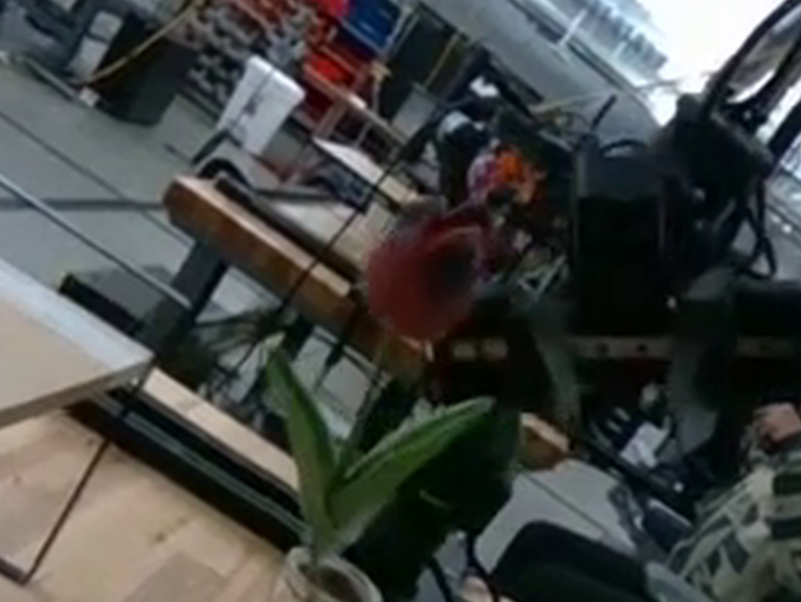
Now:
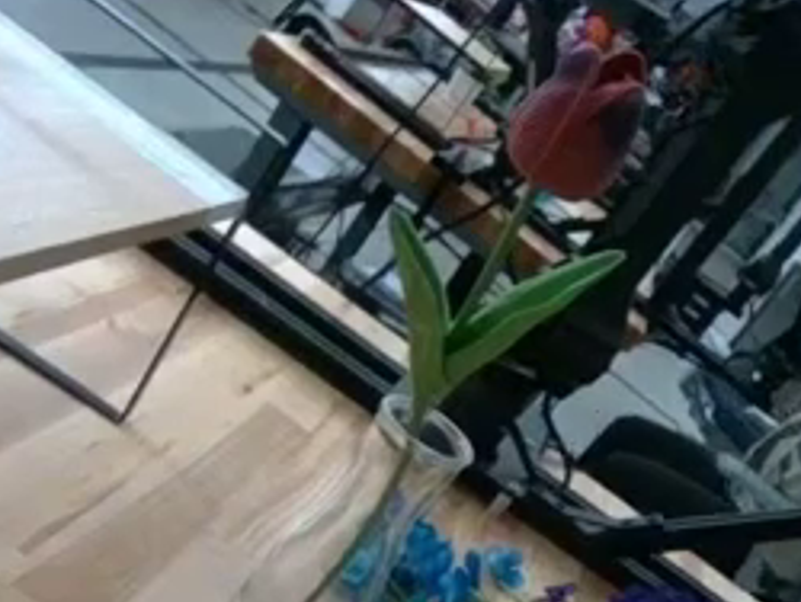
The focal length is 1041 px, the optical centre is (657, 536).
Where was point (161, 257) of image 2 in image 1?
[70, 412]
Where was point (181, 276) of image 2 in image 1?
[90, 429]
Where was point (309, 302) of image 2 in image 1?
[221, 446]
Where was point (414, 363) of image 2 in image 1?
[309, 512]
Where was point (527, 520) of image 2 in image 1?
out of view
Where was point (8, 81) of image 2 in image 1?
out of view
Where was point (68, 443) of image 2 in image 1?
out of view
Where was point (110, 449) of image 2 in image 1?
out of view
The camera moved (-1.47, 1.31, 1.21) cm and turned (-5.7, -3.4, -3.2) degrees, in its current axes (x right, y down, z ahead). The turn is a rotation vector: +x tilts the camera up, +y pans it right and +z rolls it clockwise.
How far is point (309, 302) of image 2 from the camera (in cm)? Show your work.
In image 1: (221, 446)
Lens distortion: small
Corrected for the turn = (221, 446) rotated by (5.7, 3.4, 3.2) degrees = (295, 321)
Shift in y = 321 - 302 = 19 px
Pixels from centre = 321 - 536 = -215 px
Depth = (focal length × move down - pixels from centre × move ahead) / shift = (1041 × 1.31 - (-215) × 1.21) / 19 = (1363.71 - (-260.15)) / 19 = 1623.86 / 19 = 85.5 cm
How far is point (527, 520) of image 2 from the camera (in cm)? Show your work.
In image 1: out of view, so can't triangulate
Estimated depth ≈ 85.3 cm
